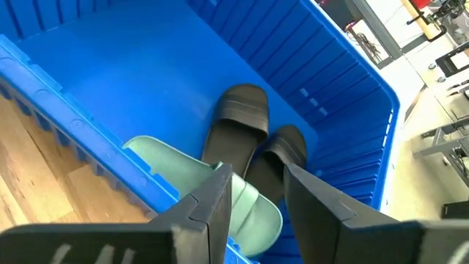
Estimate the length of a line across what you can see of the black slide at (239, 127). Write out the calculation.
Actual size ≈ 10.9 cm
Edge pixels: (213, 117), (265, 138)
Apparent size = sqrt((265 - 213)^2 + (138 - 117)^2) = 56 px
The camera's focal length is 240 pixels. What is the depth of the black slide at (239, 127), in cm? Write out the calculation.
Distance = focal length * actual size / apparent size = 240 * 10.9 / 56 = 46.7 cm
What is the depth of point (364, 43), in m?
3.360
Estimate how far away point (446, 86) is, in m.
4.340
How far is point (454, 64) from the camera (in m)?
4.170
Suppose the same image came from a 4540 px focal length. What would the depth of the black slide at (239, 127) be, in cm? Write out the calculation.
Distance = focal length * actual size / apparent size = 4540 * 10.9 / 56 = 883.7 cm
